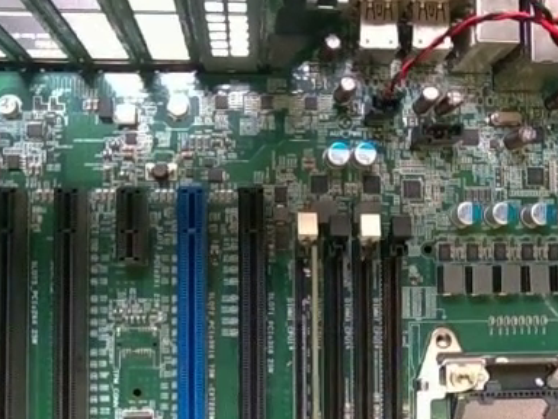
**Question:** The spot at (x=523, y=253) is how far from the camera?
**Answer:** Close to 20.5 cm.

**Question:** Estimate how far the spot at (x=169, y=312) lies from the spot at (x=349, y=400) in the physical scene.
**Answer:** About 7.0 cm, straight-line.

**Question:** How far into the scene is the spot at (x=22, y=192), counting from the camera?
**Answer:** Approximately 19.6 cm.

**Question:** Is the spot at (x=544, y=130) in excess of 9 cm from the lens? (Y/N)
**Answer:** Y

